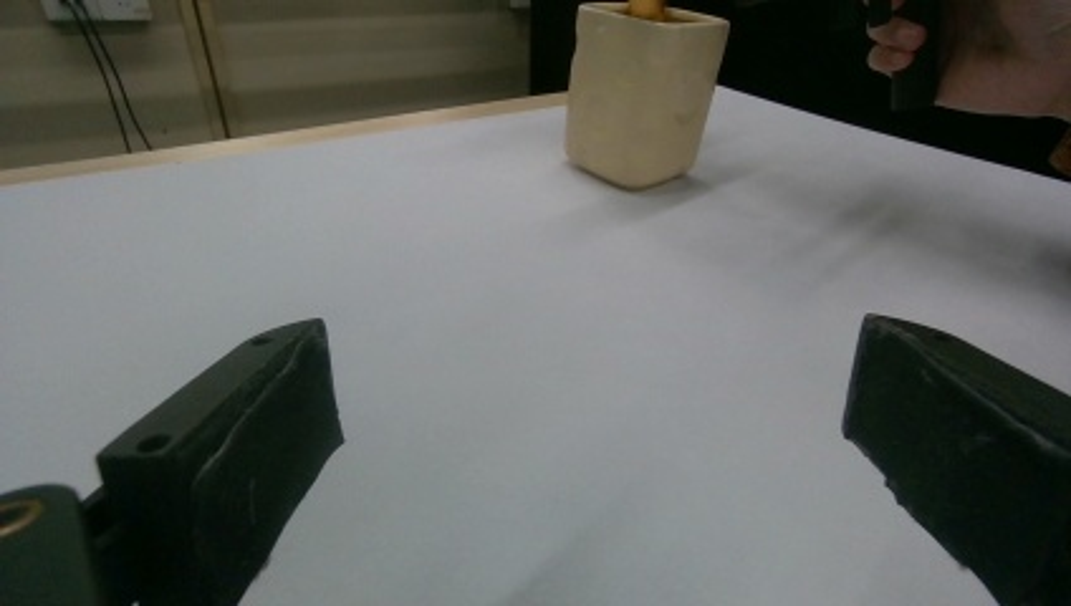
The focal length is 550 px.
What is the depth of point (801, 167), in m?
0.461
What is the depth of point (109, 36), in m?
1.120
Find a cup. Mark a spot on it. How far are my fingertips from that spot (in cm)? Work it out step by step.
Where the fingertips would meet: at (582, 339), depth ≈ 11.4 cm
Cup: at (645, 61), depth ≈ 33.5 cm
Ahead = object depth - fingertip depth = 33.5 - 11.4 = 22.1 cm
Right of the fingertips ≈ 5.7 cm
Down from the fingertips ≈ -15.6 cm
Distance = √(ahead² + right² + down²) = √(22.1² + 5.7² + (-15.6)²) = 27.6 cm
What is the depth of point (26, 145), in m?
1.123
